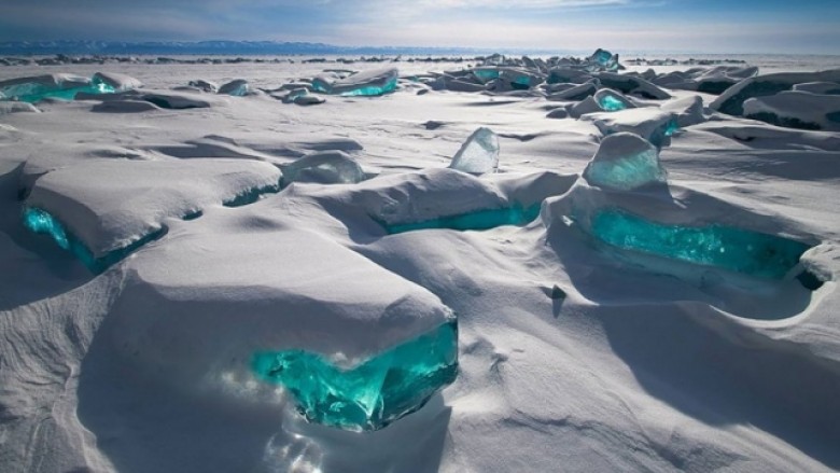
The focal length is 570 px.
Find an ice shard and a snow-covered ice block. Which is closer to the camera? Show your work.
Ice shard: pixel (701, 244), depth ≈ 261.7 cm
Snow-covered ice block: pixel (285, 319), depth ≈ 171.0 cm
Depths: 171.0 < 261.7
Closer: snow-covered ice block
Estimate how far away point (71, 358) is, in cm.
181.4
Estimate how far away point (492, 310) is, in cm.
218.4
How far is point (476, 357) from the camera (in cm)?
194.7
